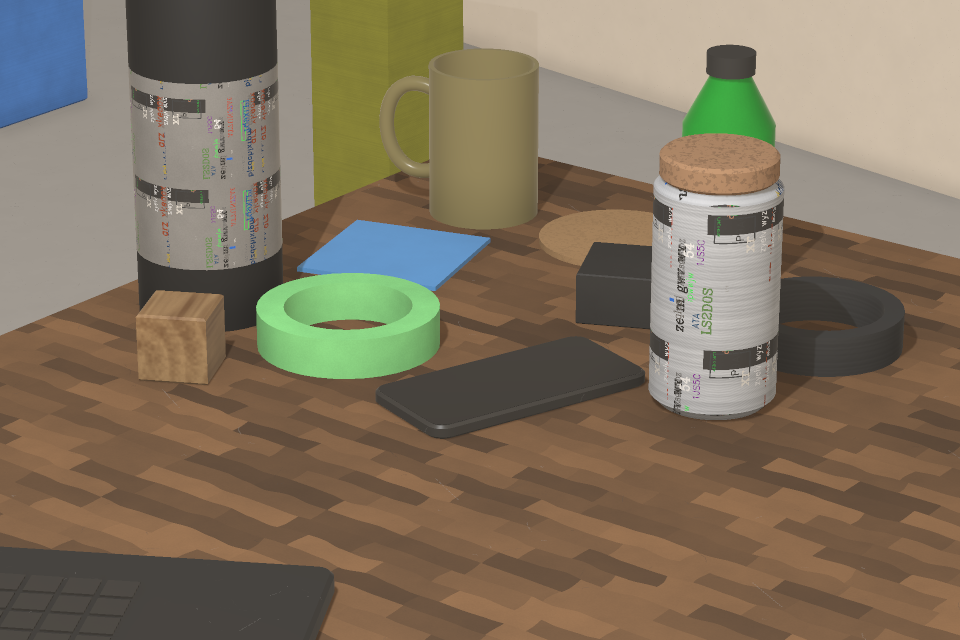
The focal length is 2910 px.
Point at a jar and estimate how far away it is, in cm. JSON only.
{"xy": [716, 276], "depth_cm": 158.0}
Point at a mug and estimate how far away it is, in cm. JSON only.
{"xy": [475, 137], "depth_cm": 188.2}
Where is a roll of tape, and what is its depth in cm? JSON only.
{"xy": [838, 345], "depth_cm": 166.9}
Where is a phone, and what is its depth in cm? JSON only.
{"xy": [509, 386], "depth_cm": 164.1}
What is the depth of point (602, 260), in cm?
176.0
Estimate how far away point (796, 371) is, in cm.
167.8
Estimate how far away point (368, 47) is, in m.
3.519
